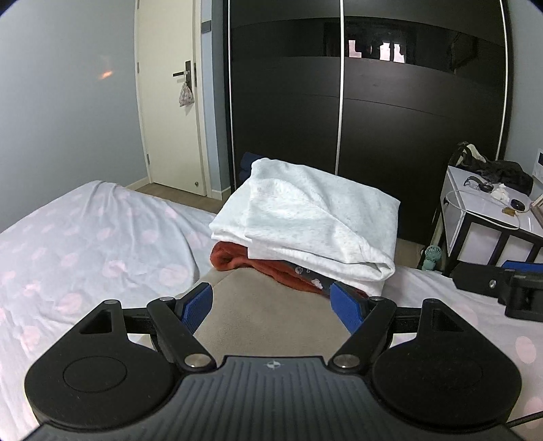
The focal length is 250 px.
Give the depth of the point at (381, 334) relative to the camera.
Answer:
about 7.0cm
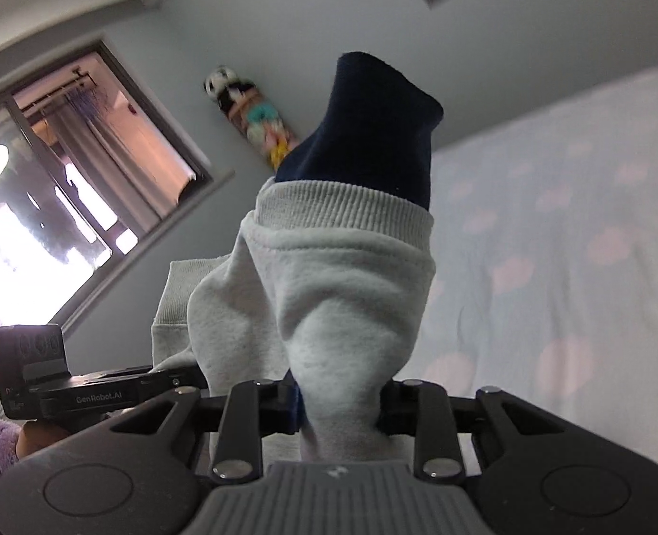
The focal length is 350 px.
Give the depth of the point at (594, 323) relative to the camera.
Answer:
about 27.8cm
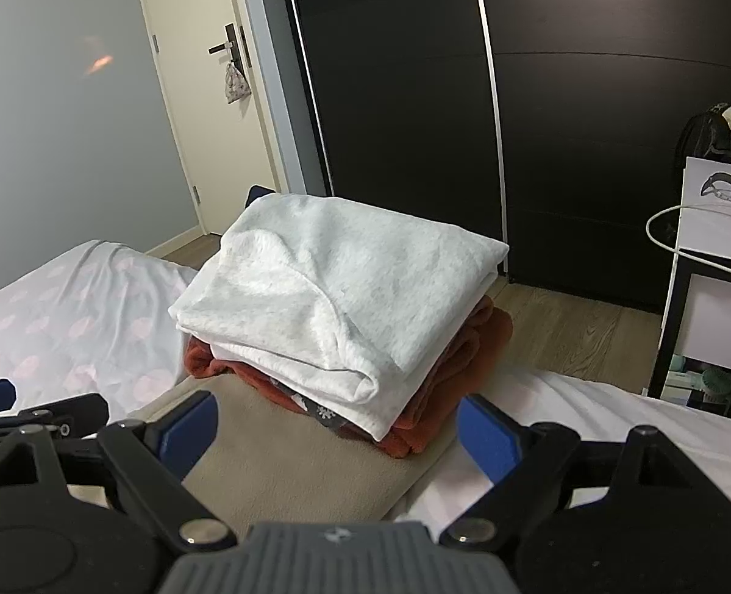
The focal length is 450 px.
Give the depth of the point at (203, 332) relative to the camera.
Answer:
about 39.6cm
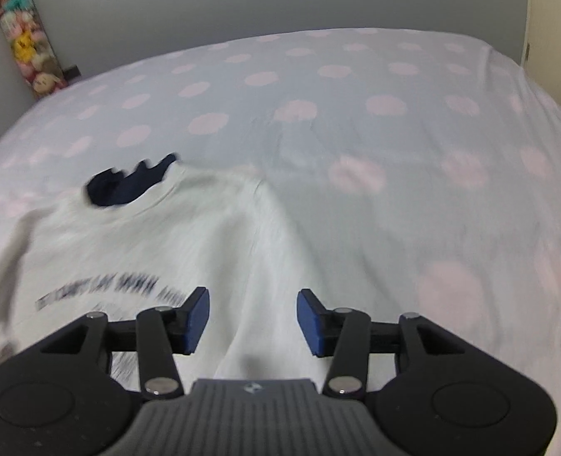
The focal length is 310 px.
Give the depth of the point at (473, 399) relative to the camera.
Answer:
about 4.7cm
